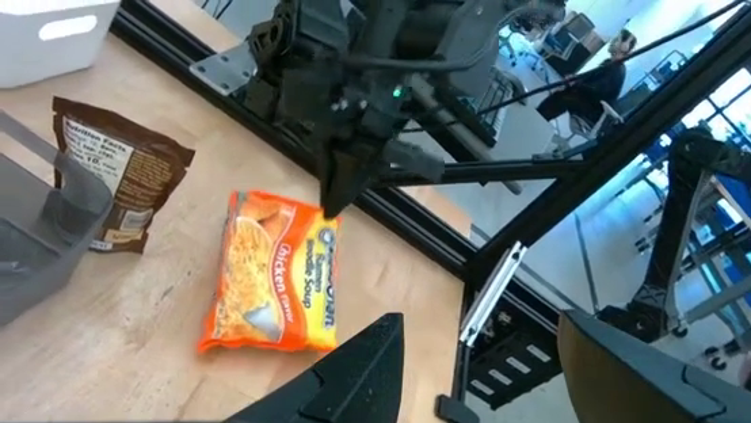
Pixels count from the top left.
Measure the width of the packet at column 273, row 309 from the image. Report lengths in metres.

0.104 m

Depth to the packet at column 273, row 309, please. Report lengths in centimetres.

36.3 cm

